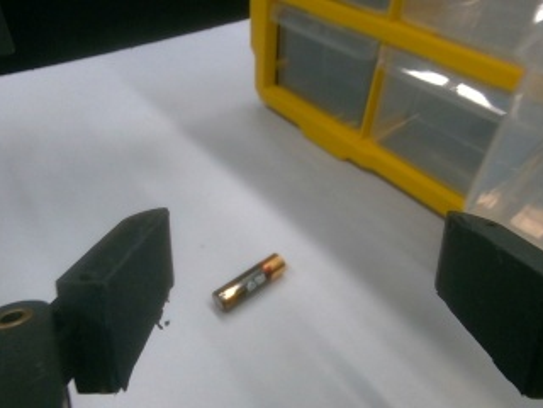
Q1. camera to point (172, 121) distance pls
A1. Depth: 36.6 cm.

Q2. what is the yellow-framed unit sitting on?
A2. the white surface

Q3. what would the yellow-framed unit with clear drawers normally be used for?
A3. It's for storing and sorting small parts.

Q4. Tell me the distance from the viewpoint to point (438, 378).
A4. Roughly 19.7 cm from the viewpoint.

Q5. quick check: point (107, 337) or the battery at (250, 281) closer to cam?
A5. Point (107, 337) is nearer the lens.

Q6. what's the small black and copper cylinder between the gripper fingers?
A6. It's a battery.

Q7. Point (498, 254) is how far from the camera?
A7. 7.8 cm or so.

